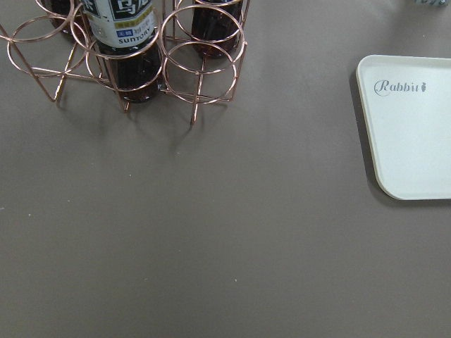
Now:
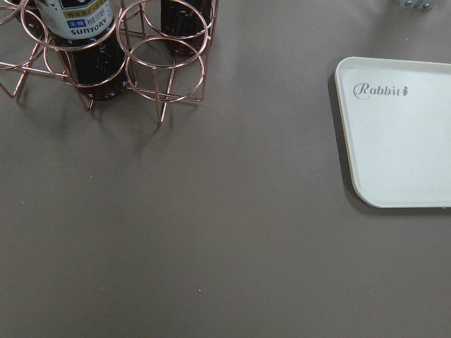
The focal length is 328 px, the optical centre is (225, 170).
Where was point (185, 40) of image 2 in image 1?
[217, 44]
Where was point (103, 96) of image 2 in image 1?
[139, 98]
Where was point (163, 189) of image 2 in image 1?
[199, 185]
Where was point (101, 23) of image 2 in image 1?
[146, 32]
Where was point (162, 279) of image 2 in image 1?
[202, 269]
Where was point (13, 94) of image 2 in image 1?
[53, 98]
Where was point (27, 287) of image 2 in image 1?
[79, 279]
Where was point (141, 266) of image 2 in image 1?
[182, 258]
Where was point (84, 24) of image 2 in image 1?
[131, 34]
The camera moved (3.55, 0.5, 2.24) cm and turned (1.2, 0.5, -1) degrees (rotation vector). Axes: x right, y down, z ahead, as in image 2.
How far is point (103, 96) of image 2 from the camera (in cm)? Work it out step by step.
In image 1: (139, 98)
Lens distortion: small
With the camera's turn undone = (139, 98) rotated by (-1.2, -0.5, 1) degrees = (138, 104)
Parallax in x = 138 - 103 = 35 px
Pixels from centre = 138 - 225 = -87 px
Depth = (focal length * move right - pixels from centre * move ahead) / parallax = (328 * 3.55 - (-87) * 2.24) / 35 = (1164.4 - (-194.88)) / 35 = 1359.28 / 35 = 38.8 cm
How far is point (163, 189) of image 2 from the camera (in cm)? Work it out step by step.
In image 1: (199, 185)
Lens distortion: small
With the camera's turn undone = (199, 185) rotated by (-1.2, -0.5, 1) degrees = (196, 191)
Parallax in x = 196 - 163 = 33 px
Pixels from centre = 196 - 225 = -29 px
Depth = (focal length * move right - pixels from centre * move ahead) / parallax = (328 * 3.55 - (-29) * 2.24) / 33 = (1164.4 - (-64.96)) / 33 = 1229.36 / 33 = 37.3 cm
